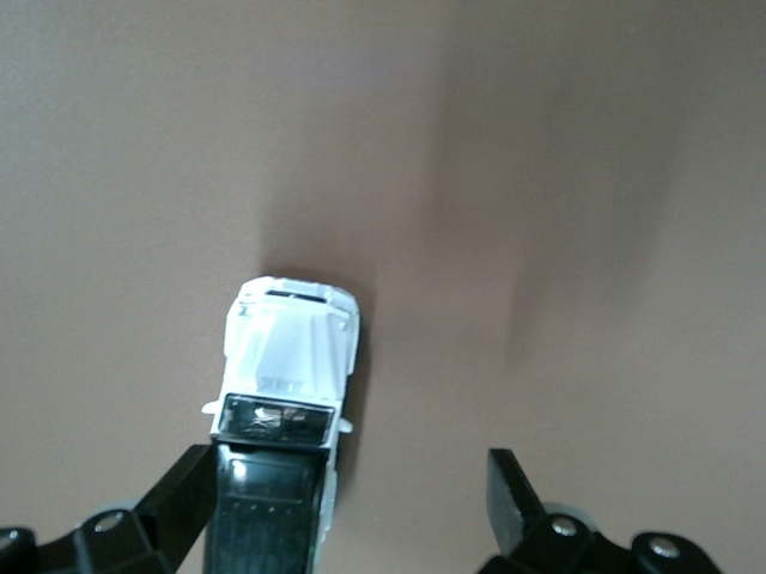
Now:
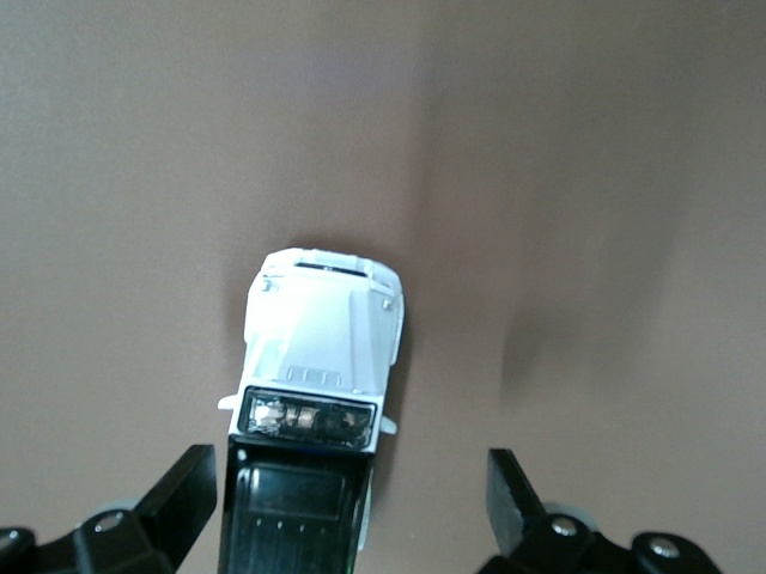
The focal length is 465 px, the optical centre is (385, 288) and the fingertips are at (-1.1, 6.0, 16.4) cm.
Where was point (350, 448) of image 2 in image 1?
[310, 445]
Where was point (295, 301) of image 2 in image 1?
[265, 324]
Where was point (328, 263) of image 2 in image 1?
[294, 290]
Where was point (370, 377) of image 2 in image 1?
[329, 385]
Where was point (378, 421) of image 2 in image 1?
[336, 422]
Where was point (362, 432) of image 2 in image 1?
[321, 431]
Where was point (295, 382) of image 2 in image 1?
[266, 390]
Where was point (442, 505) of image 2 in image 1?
[401, 491]
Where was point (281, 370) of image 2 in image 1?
[255, 380]
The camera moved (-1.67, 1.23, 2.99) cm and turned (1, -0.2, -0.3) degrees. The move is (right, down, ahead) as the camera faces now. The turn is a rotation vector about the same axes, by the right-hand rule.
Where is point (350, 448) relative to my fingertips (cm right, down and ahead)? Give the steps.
In image 1: (310, 445)
Lens distortion: small
Corrected for the turn = (310, 445) rotated by (-1, 0.2, 0.3) degrees = (310, 454)
Shift in x = 310 − 350 = -40 px
Pixels from centre = 310 − 385 = -75 px
Depth = (focal length × move right − pixels from centre × move ahead) ÷ shift = (465 × (-1.67) − (-75) × 2.99) ÷ (-40) = (-776.55 − (-224.25)) ÷ (-40) = -552.3 ÷ (-40) = 13.8 cm
Right of the camera = (x − centre x) × depth ÷ focal length = (350 − 385) × 13.8 ÷ 465 = -1.0 cm
Down from the camera = (y − centre y) × depth ÷ focal length = (448 − 288) × 13.8 ÷ 465 = 4.7 cm
From the fingertips = (right, down, depth) − fingertips = (-1.0, 4.7, 13.8) − (-1.1, 6.0, 16.4) = (0.1, -1.3, -2.6) cm
Would closing now pinch that exact spot? maybe
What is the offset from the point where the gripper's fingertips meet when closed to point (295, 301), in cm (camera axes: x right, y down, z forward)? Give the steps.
In image 1: (265, 324)
Lens distortion: small
Corrected for the turn = (265, 324) rotated by (-1, 0.2, 0.3) degrees = (266, 332)
Shift in y = 332 − 301 = 31 px
Pixels from centre = 332 − 288 = 44 px
Depth = (focal length × move down − pixels from centre × move ahead) ÷ shift = (465 × 1.23 − 44 × 2.99) ÷ 31 = (571.95 − 131.56) ÷ 31 = 440.39 ÷ 31 = 14.2 cm
Right of the camera = (x − centre x) × depth ÷ focal length = (295 − 385) × 14.2 ÷ 465 = -2.7 cm
Down from the camera = (y − centre y) × depth ÷ focal length = (301 − 288) × 14.2 ÷ 465 = 0.4 cm
From the fingertips = (right, down, depth) − fingertips = (-2.7, 0.4, 14.2) − (-1.1, 6.0, 16.4) = (-1.6, -5.6, -2.2) cm
Would closing now pinch that exact spot? no
